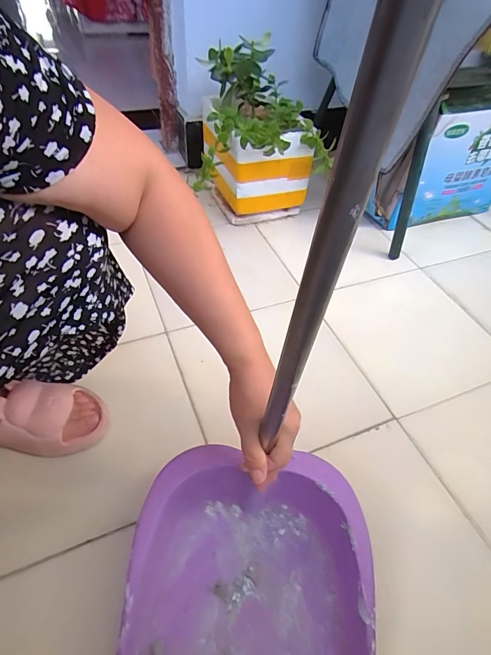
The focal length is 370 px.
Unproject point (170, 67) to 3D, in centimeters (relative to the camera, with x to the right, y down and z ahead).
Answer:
(-20.8, -71.9, 103.9)

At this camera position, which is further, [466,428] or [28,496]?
[466,428]

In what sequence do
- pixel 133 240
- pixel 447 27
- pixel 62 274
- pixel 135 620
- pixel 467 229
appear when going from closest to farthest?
pixel 62 274, pixel 133 240, pixel 135 620, pixel 447 27, pixel 467 229

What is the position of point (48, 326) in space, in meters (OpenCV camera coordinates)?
(-0.165, -0.001, 0.312)

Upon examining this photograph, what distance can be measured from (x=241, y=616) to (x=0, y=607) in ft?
0.91

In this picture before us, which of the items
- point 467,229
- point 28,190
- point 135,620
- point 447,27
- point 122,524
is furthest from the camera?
point 467,229

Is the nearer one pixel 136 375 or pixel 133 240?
pixel 133 240

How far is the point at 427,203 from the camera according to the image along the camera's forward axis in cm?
91.5

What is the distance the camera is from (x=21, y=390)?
1.716 ft

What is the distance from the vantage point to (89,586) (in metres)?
0.44

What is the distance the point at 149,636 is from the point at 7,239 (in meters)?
0.44

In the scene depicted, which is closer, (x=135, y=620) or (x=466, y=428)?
(x=135, y=620)

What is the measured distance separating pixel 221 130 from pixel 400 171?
39.8 centimetres

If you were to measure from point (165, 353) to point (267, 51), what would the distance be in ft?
2.19

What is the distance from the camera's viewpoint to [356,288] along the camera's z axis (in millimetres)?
803

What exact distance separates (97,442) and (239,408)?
29.1 cm

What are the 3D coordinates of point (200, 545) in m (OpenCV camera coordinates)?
(-0.057, 0.275, 0.467)

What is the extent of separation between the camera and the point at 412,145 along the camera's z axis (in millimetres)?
704

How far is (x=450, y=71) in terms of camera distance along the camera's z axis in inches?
22.91

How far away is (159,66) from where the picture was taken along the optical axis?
1.04 meters

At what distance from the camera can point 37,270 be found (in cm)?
28.0

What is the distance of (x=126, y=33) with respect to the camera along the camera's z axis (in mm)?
2156

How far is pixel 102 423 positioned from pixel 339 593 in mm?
388
